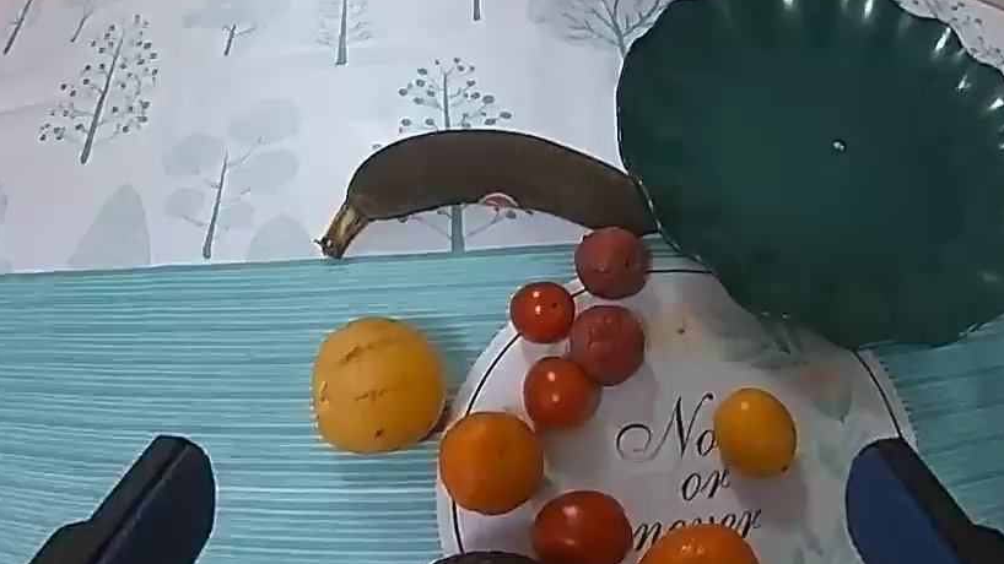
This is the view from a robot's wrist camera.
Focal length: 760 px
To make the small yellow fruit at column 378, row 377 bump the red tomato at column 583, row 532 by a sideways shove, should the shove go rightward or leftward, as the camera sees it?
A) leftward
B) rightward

B

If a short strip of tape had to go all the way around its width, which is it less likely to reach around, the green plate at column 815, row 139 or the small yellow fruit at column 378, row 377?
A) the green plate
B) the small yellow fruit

A

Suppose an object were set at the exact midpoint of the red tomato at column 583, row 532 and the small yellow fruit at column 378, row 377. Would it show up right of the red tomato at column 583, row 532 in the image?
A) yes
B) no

B

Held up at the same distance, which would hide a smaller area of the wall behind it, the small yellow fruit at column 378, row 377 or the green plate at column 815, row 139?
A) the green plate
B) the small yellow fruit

B

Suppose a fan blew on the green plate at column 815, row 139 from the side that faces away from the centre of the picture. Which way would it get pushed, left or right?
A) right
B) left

B

